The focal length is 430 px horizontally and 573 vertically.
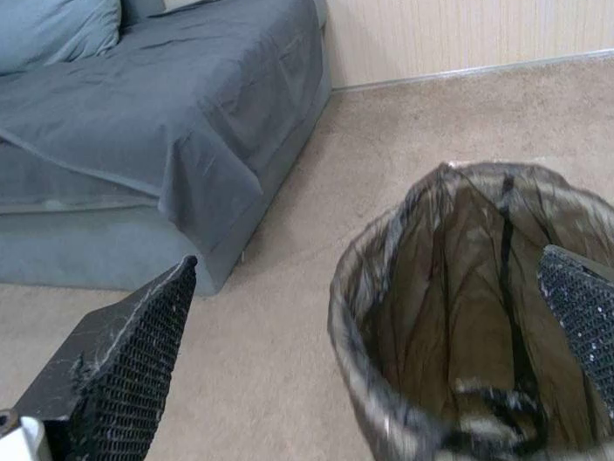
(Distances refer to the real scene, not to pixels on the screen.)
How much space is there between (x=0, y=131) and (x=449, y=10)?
1122mm

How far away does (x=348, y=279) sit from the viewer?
0.380m

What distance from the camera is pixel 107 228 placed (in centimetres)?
91.1

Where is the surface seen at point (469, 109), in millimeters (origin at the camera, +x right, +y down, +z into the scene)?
(449, -249, 1146)

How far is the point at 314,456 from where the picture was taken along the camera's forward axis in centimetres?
58.1

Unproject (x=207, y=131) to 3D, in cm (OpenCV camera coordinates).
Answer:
(-16.8, -12.8, 74.8)

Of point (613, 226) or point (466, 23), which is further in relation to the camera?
point (466, 23)

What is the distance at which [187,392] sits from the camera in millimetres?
724

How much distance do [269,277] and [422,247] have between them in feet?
1.625

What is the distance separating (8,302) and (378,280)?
1042 millimetres

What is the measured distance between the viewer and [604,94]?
1.018m

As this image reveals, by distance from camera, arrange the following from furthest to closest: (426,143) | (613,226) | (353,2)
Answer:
(353,2) → (426,143) → (613,226)

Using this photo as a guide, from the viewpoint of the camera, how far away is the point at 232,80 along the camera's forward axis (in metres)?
0.844

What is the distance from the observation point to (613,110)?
961mm

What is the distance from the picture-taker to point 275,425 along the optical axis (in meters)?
0.632

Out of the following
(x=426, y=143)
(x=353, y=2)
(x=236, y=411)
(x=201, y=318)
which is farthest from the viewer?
(x=353, y=2)

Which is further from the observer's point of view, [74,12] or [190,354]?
[74,12]

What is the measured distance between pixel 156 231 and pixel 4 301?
517 millimetres

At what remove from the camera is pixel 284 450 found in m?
0.600

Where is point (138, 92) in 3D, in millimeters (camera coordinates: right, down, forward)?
(-316, -195, 829)

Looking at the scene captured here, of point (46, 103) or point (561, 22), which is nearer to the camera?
point (46, 103)

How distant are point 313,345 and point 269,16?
2.061ft

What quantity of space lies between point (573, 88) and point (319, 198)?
707mm
